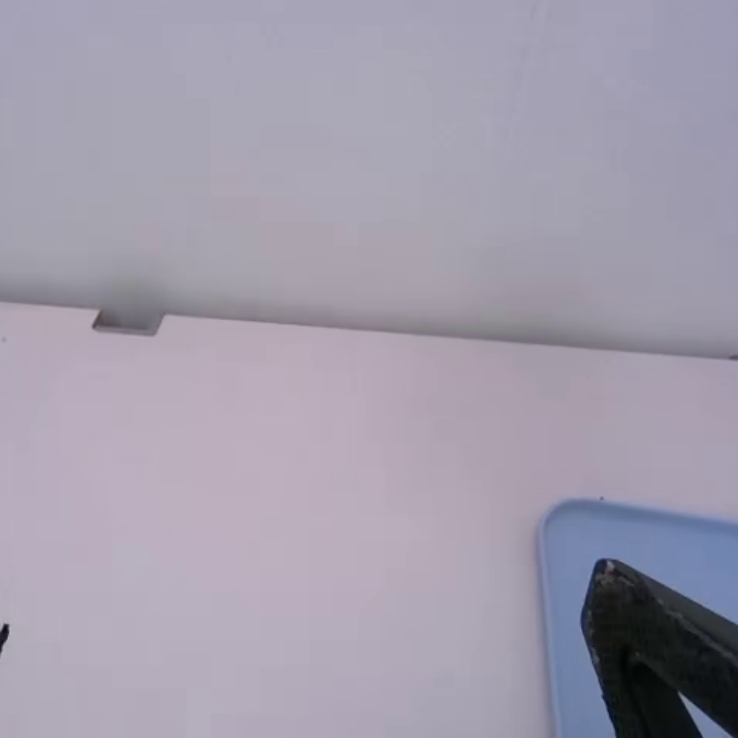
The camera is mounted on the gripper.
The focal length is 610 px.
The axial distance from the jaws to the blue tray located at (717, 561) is 23.7 cm.
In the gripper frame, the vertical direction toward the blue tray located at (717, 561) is down.
